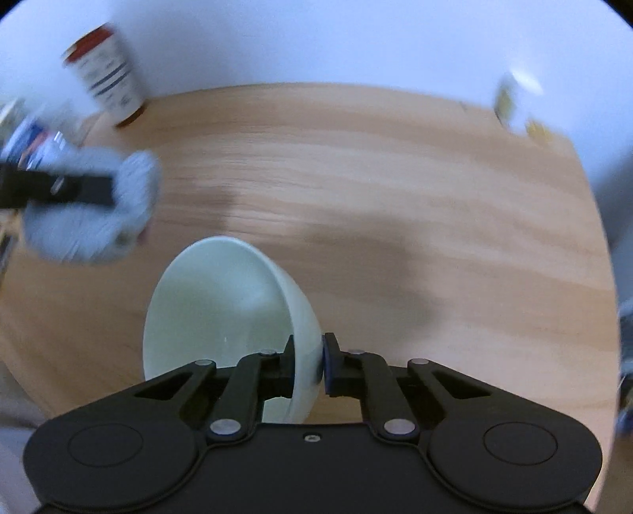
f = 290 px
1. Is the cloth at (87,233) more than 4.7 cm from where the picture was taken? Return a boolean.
true
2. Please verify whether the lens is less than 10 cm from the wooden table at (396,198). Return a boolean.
false
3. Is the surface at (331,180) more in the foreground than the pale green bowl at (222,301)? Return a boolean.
false
